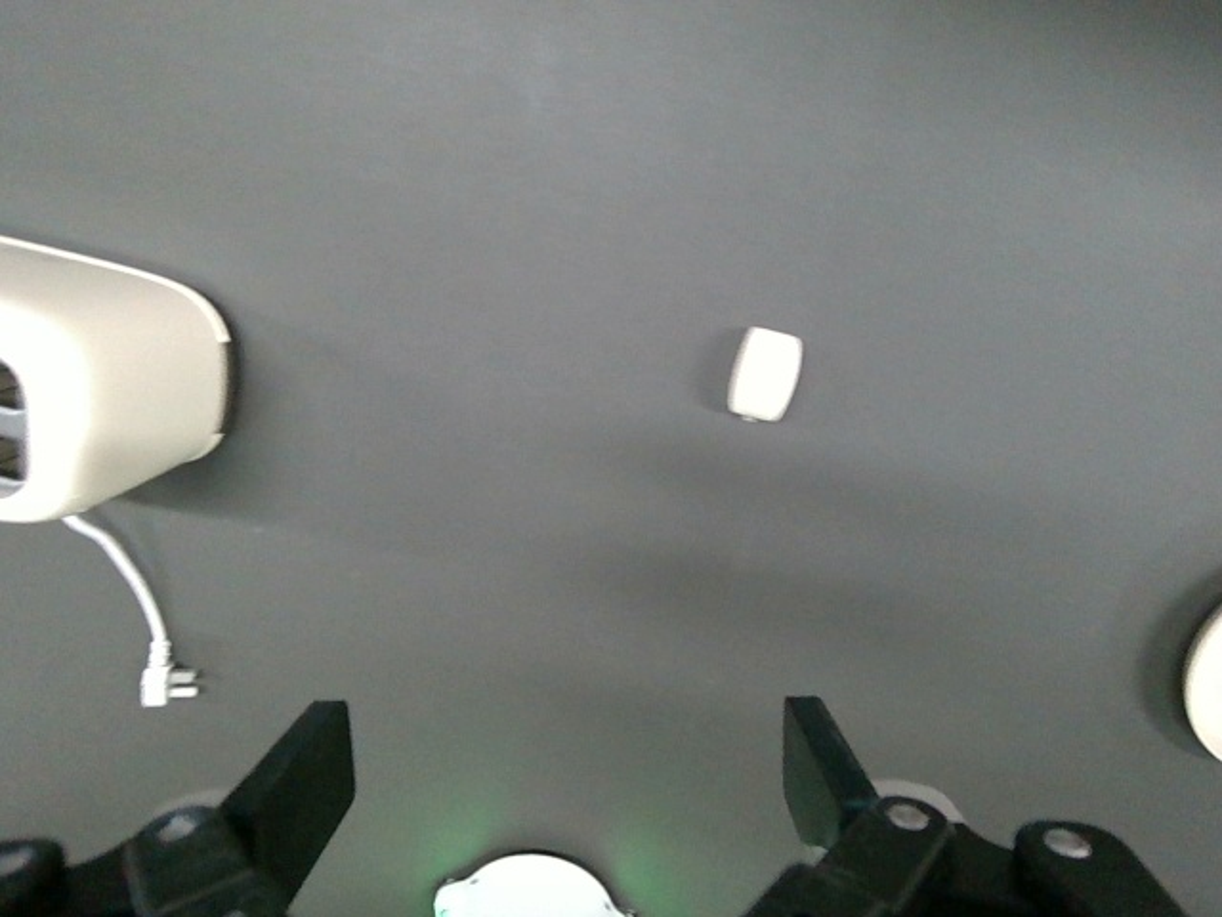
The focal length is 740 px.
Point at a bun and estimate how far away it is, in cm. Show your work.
Pixel: (764, 373)
Edges: (754, 419), (776, 330)
Size in pixels = sqrt((776 - 754)**2 + (419 - 330)**2) = 92 px
True size ~ 6.4 cm
Distance from the camera = focal length * true size / size in pixels = 740 * 6.4 / 92 = 51.5 cm
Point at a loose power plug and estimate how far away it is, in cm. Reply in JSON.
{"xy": [165, 677], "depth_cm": 62.6}
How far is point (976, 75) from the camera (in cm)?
47.0
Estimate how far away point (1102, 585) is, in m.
0.576
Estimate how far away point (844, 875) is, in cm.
8.9
